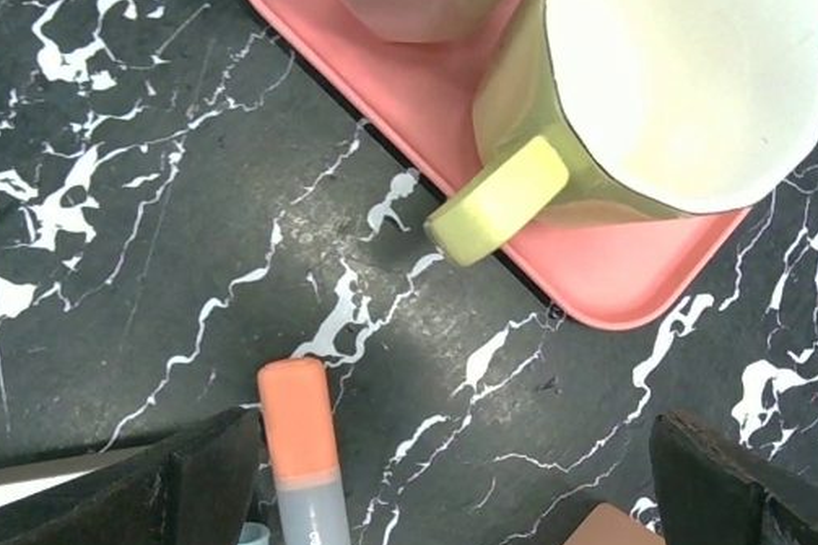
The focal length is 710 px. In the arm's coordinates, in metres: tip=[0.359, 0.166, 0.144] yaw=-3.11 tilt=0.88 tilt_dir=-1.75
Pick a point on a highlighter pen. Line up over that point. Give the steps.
Highlighter pen: at (291, 381)
Where the gripper would land: (383, 379)
Error right in the picture ≈ -0.034 m
Error up in the picture ≈ 0.001 m
Picture right, in the arm's axes = (cos(yaw), sin(yaw)) = (cos(-3.11), sin(-3.11)) = (-1.000, -0.032)
Picture up, in the arm's axes = (-sin(yaw), cos(yaw)) = (0.032, -1.000)
Move = error right × picture right + error up × picture up = -0.034 × (-1.000, -0.032) + 0.001 × (0.032, -1.000) = (0.034, 0.000) m
New position = tip + move = (0.359, 0.166) + (0.034, 0.000) = (0.393, 0.166) m
Distance to move = √(0.034² + 0.000²) = 0.034 m
Lined up to begin with (within 0.02 m)? 0.034 ≥ 0.02, so no
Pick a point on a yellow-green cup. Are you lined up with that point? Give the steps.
Yellow-green cup: at (651, 106)
Where the gripper would land: (383, 379)
Error right in the picture ≈ 0.055 m
Error up in the picture ≈ 0.075 m
Picture right, in the arm's axes = (cos(yaw), sin(yaw)) = (cos(-3.11), sin(-3.11)) = (-1.000, -0.032)
Picture up, in the arm's axes = (-sin(yaw), cos(yaw)) = (0.032, -1.000)
Move = error right × picture right + error up × picture up = 0.055 × (-1.000, -0.032) + 0.075 × (0.032, -1.000) = (-0.053, -0.077) m
New position = tip + move = (0.359, 0.166) + (-0.053, -0.077) = (0.306, 0.089) m
Distance to move = √((-0.053)² + (-0.077)²) = 0.093 m
Lined up (within 0.02 m)? 0.093 ≥ 0.02, so no
